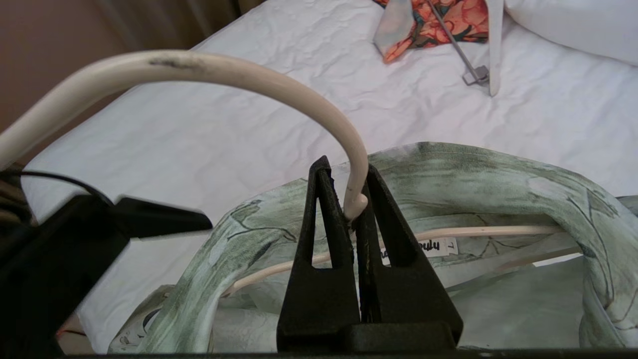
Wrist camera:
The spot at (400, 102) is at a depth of 68 cm.
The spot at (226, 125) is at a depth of 70 cm.
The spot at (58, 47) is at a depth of 120 cm.
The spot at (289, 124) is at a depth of 69 cm.
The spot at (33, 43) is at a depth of 113 cm.
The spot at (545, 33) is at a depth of 70 cm.
